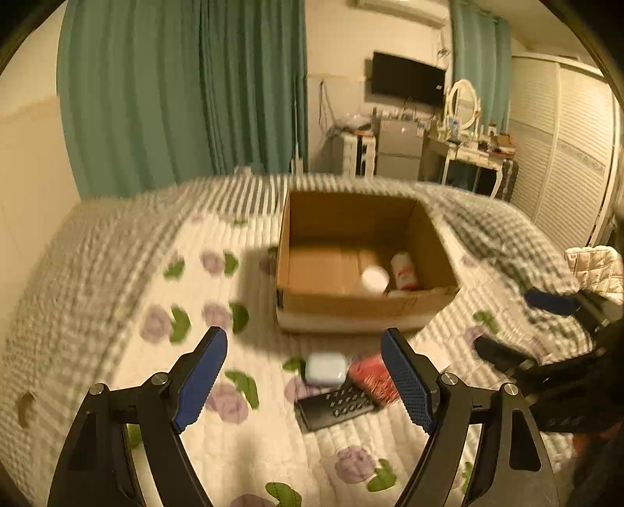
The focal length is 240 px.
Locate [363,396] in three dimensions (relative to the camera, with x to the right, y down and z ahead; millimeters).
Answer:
(67, 143, 231)

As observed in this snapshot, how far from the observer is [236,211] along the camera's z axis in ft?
1.565

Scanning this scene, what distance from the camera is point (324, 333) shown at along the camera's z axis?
12.01 inches

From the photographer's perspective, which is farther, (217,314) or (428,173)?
(428,173)

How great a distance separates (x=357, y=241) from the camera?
0.420 m

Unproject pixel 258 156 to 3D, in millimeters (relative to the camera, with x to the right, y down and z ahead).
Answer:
(-410, -1019, 2023)

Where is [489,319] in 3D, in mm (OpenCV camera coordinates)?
(277, 79, 271)

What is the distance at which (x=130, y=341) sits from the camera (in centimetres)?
18.1

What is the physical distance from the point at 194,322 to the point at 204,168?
6.386 ft

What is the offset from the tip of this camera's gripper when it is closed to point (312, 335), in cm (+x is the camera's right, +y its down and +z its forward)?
(1.3, 5.8, 18.1)

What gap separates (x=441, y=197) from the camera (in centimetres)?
54.2

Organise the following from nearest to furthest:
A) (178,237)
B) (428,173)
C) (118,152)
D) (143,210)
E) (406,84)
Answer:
(178,237) → (143,210) → (118,152) → (406,84) → (428,173)

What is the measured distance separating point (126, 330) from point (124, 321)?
0.54 inches

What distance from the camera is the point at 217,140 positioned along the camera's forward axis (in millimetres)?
1862

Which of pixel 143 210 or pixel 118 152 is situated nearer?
pixel 143 210

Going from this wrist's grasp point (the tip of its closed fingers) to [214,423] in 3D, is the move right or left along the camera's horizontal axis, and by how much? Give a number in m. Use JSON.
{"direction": "left", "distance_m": 0.074}

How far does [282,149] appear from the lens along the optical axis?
79.41 inches

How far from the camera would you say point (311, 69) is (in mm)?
1523

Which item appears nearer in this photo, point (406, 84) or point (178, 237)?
point (178, 237)

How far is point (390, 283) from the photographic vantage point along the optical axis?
0.358 m

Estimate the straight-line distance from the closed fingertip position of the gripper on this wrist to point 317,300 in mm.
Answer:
107

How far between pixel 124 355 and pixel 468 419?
24.9 centimetres

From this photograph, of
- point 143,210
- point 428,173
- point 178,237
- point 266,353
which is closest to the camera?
point 266,353

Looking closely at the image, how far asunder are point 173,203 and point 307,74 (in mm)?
1873

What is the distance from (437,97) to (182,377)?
2490mm

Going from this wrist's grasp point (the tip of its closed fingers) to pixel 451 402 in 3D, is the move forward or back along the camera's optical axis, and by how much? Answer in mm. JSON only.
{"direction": "back", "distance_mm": 73}

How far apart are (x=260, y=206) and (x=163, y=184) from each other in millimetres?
1078
